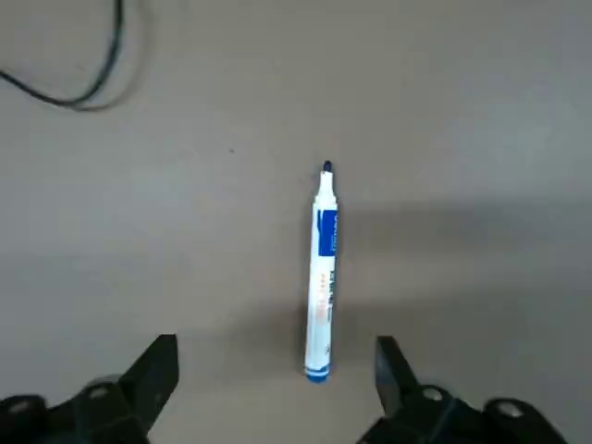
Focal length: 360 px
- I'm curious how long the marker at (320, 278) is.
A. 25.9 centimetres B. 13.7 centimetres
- B
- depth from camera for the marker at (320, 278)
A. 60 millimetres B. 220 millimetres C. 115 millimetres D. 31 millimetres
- B
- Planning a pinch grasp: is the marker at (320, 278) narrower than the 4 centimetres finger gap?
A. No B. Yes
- B
